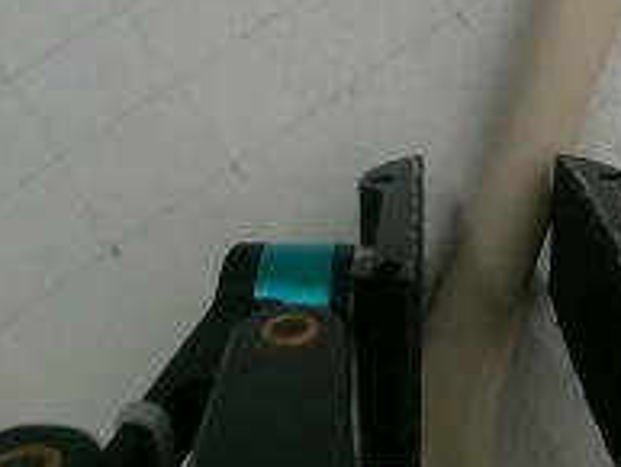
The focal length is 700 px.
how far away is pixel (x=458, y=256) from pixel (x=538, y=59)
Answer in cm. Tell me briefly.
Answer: Roughly 3.4 centimetres.
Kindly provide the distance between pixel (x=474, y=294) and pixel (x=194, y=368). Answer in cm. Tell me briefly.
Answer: roughly 3.9 centimetres
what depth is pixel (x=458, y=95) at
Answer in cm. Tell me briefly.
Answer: Maybe 11.6 centimetres.
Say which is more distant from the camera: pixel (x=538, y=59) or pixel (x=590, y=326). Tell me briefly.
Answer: Pixel (x=538, y=59), I'd say.
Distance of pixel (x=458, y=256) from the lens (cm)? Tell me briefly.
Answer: It's roughly 9.5 centimetres from the lens.
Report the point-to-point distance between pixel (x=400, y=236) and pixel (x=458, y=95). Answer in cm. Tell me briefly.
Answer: About 5.1 centimetres apart.
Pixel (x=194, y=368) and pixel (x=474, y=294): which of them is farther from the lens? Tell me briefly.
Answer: Probably pixel (x=474, y=294).
